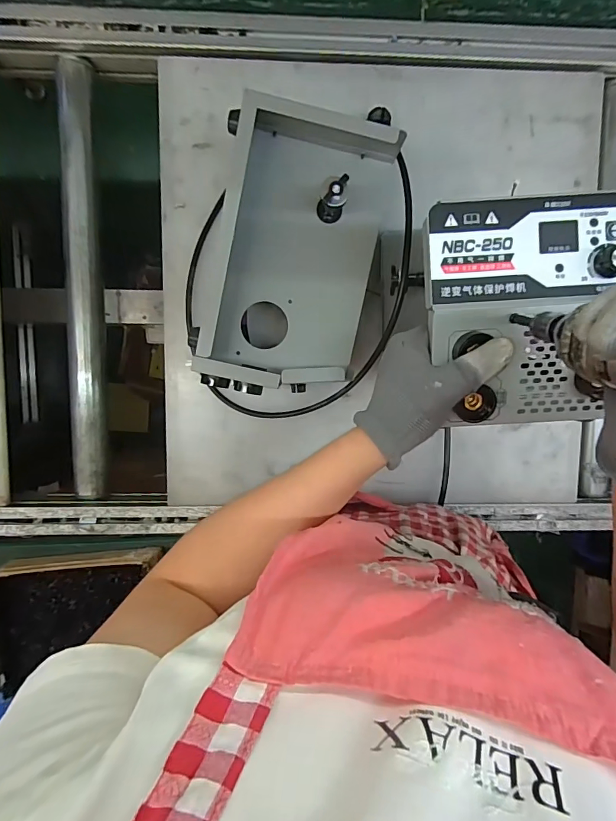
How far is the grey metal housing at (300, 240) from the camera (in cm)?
47.3
